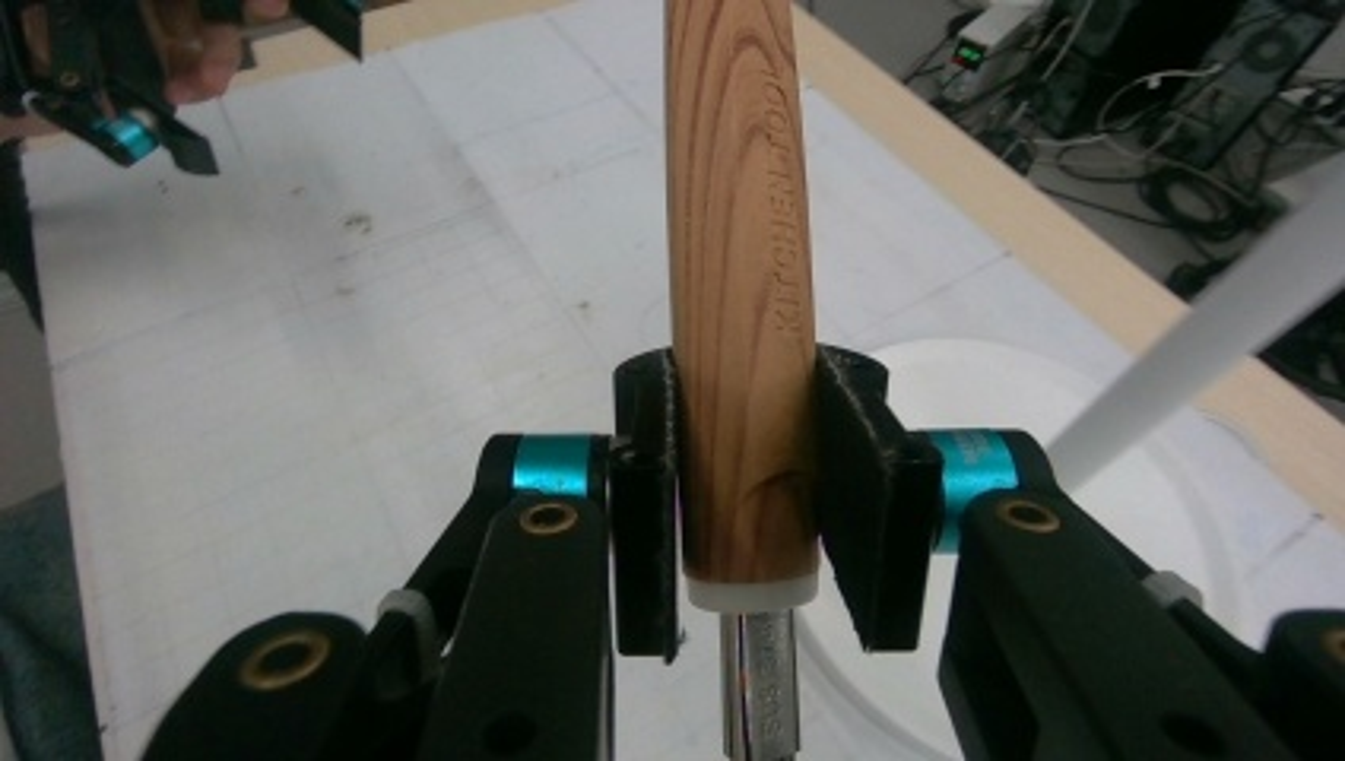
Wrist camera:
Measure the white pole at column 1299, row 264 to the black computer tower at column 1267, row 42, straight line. approximately 63.6 inches
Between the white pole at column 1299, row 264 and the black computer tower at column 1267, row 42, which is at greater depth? the black computer tower
